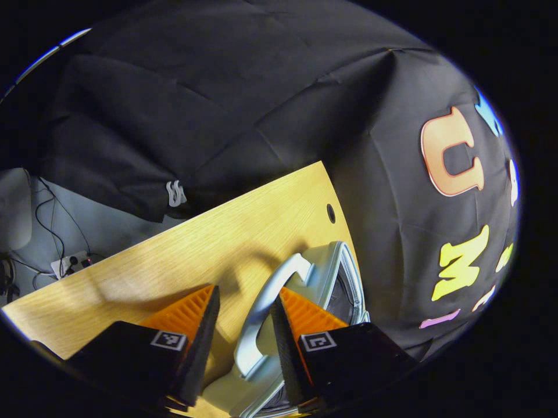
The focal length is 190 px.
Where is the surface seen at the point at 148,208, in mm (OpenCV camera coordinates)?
(-622, -5, 734)

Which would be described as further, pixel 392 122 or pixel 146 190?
pixel 146 190

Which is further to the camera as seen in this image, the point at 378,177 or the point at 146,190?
the point at 146,190

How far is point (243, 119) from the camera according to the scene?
0.503m

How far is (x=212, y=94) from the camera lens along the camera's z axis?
40.1 cm

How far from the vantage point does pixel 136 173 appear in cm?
58.5

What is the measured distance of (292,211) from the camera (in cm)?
28.9

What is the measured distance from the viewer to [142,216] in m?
0.757

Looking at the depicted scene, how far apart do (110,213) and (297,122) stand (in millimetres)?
947

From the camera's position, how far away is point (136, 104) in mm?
340

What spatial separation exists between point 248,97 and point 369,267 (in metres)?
0.759

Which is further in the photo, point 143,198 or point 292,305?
point 143,198

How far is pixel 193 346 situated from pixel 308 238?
27.6cm

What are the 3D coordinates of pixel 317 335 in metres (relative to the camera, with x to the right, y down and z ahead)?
(0.021, 0.067, 0.067)

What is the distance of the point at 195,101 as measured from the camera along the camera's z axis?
1.339 feet

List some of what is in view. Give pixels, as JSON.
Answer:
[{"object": "suitcase", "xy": [326, 278]}]

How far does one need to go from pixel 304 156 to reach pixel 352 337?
0.585 metres

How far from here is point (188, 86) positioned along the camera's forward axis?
1.169ft
